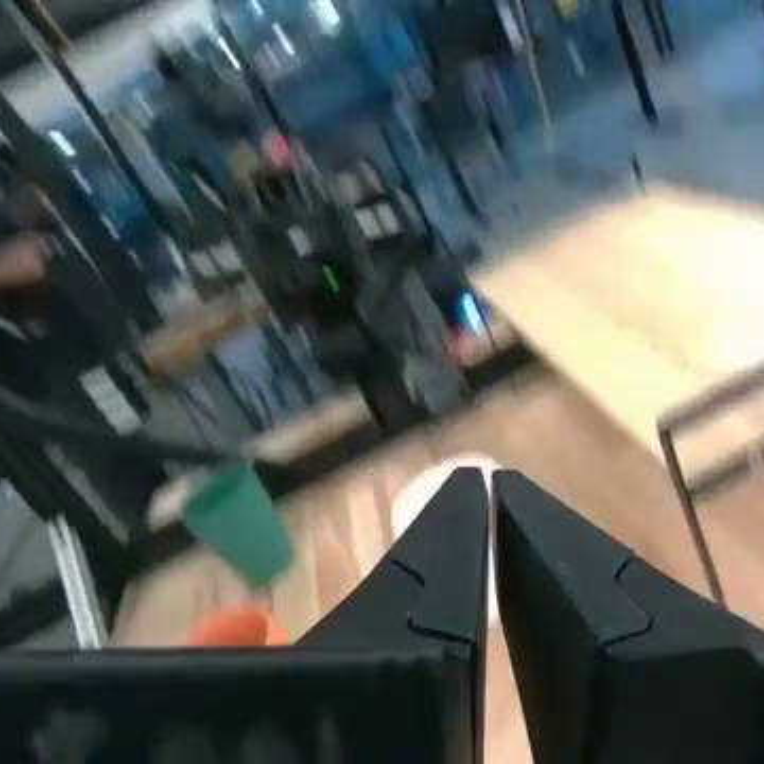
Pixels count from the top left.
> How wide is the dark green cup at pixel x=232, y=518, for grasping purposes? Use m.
0.064 meters
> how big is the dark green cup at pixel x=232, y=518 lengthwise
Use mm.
114 millimeters
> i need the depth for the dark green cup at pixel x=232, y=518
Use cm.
61.1 centimeters
